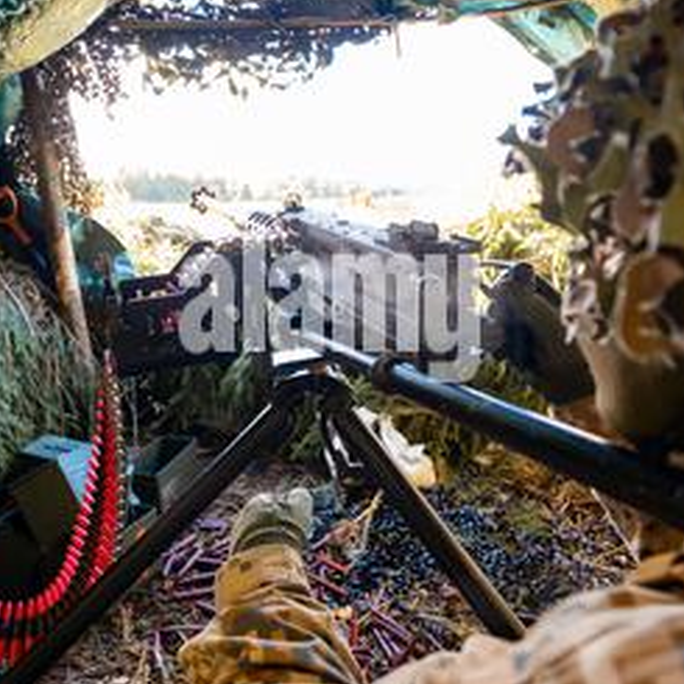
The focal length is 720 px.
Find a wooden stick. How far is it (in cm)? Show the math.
Position in the image: (54, 207)
Edge pixels: (29, 71), (87, 353)
Size in pixels = √((87 − 29)² + (353 − 71)²) = 288 px
Real size ≈ 65.0 cm
Distance from the camera = focal length × real size / size in pixels = 720 × 65.0 / 288 = 162.5 cm
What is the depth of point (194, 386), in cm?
182.6
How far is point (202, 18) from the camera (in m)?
1.540
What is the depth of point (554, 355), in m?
0.655
